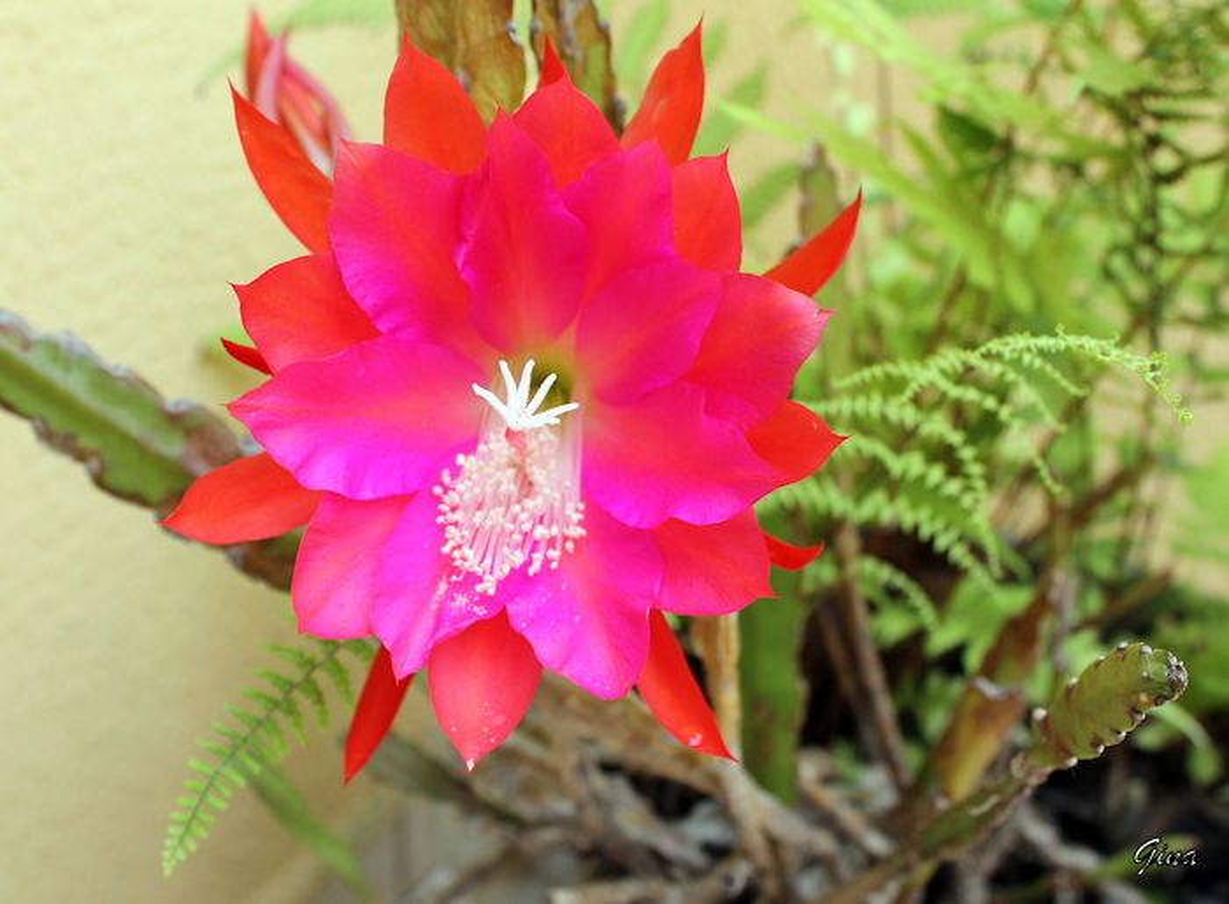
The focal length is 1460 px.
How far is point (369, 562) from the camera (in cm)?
32.7
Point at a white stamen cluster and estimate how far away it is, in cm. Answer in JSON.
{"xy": [513, 492], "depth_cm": 35.8}
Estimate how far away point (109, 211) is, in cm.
50.0
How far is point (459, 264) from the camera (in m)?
0.319
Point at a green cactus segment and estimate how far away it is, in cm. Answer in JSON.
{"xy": [773, 687], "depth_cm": 46.7}
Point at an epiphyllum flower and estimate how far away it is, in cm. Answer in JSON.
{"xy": [520, 397], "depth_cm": 33.4}
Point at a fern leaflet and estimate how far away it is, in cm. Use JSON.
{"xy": [257, 736], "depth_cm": 37.5}
